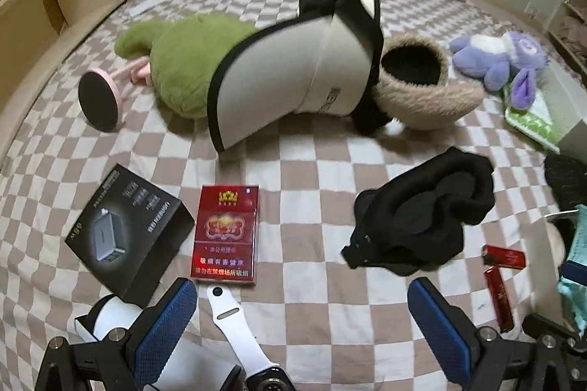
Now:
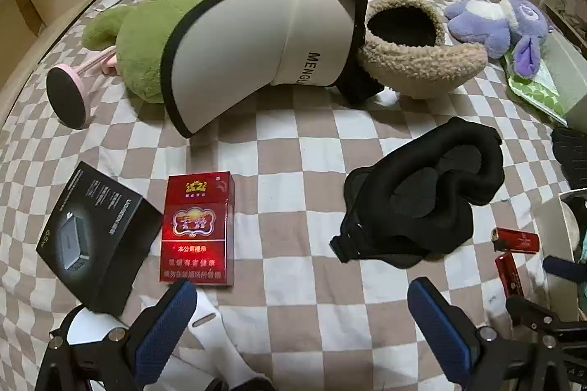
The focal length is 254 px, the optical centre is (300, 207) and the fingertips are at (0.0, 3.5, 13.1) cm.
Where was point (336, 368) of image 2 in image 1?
[342, 360]
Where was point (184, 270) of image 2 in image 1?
[215, 268]
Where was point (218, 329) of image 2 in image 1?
[240, 322]
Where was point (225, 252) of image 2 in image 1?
[253, 255]
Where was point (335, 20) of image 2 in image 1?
[356, 60]
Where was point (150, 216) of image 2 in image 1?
[181, 219]
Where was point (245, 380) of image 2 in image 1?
[262, 369]
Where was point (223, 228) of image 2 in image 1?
[251, 234]
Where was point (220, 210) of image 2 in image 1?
[249, 218]
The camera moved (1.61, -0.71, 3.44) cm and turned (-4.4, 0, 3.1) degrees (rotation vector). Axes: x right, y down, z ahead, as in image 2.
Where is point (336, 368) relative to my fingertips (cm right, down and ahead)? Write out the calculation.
Match in image 1: (342, 360)
Lens distortion: large, but it mostly cancels out here
Without the rotation = (342, 360) rotated by (4.4, 0, -3.1) degrees = (348, 332)
Parallax in y = 332 - 368 = -36 px
Pixels from centre = 332 - 207 = 125 px
Depth = (focal length · move down - pixels from centre · move ahead) / parallax = (254 · (-0.71) - 125 · 3.44) / (-36) = (-180.34 - 430) / (-36) = -610.34 / (-36) = 17.0 cm
Right of the camera ≈ 2.8 cm
Down from the camera ≈ 12.7 cm
Offset = (right, down, depth) - fingertips = (2.8, 12.7, 17.0) - (0.0, 3.5, 13.1) = (2.8, 9.2, 3.9) cm
Is that point where the fingertips would close? no
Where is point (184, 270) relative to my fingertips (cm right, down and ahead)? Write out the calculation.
Match in image 1: (215, 268)
Lens distortion: too large to triangulate
Estimated depth ≈ 16.9 cm
Right of the camera ≈ -8.5 cm
Down from the camera ≈ 4.6 cm
Offset = (right, down, depth) - fingertips = (-8.5, 4.6, 16.9) - (0.0, 3.5, 13.1) = (-8.5, 1.1, 3.8) cm
Is that point where the fingertips would close? no
